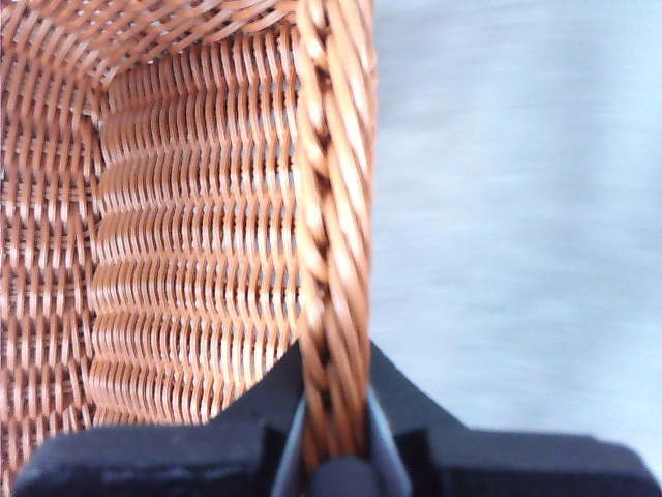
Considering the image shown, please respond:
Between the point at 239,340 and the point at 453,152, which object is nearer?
the point at 239,340

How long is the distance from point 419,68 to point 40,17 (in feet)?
0.647

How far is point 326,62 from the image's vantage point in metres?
0.094

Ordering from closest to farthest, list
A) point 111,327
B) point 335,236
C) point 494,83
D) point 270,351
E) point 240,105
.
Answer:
point 335,236 → point 270,351 → point 240,105 → point 111,327 → point 494,83

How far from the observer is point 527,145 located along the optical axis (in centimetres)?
25.7

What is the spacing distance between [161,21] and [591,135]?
8.73 inches

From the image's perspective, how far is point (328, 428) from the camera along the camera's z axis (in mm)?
91

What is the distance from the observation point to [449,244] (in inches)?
10.47

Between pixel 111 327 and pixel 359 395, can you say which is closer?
pixel 359 395

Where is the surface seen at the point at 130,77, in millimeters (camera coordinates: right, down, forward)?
(-108, -88, 244)

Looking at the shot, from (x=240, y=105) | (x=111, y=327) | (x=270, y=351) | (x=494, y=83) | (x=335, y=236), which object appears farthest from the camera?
(x=494, y=83)

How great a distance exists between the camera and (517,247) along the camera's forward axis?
255 millimetres

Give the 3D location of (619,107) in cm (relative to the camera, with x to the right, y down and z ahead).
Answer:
(14.6, -7.3, 24.5)

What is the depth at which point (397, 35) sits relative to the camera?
284 mm

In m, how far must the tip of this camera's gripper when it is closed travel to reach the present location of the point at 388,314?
0.144

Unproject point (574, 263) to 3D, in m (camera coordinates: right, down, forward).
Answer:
(0.123, 0.009, 0.246)

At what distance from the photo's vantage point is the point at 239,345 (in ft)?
0.651

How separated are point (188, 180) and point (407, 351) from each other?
0.151 meters

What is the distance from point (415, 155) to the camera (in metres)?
0.276

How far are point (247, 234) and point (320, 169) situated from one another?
113 millimetres

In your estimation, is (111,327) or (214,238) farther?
(111,327)

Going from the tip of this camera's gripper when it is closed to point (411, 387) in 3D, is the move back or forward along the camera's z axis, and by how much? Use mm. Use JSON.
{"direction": "back", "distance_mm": 38}

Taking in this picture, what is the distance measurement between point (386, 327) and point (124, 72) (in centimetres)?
20.0

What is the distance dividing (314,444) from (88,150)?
22.6cm

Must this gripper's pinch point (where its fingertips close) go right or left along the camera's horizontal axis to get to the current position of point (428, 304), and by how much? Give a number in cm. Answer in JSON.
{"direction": "right", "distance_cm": 5.1}

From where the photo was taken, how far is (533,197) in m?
0.254

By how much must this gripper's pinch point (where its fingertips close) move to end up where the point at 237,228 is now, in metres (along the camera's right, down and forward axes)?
(-0.045, -0.034, 0.071)
